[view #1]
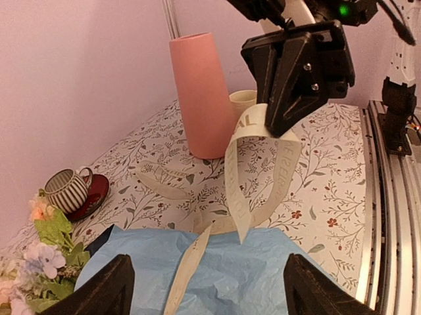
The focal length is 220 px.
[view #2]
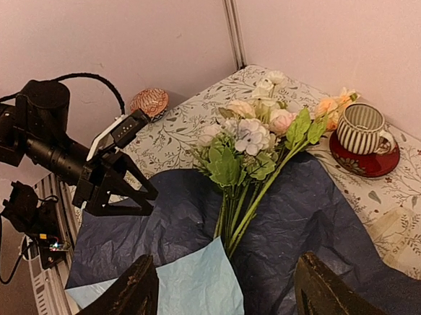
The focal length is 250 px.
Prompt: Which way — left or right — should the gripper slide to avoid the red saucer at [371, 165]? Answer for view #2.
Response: left

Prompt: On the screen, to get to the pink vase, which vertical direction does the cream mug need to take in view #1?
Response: up

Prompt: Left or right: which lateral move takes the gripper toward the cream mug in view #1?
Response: left

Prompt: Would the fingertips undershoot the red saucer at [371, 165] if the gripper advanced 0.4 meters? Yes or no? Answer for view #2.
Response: No

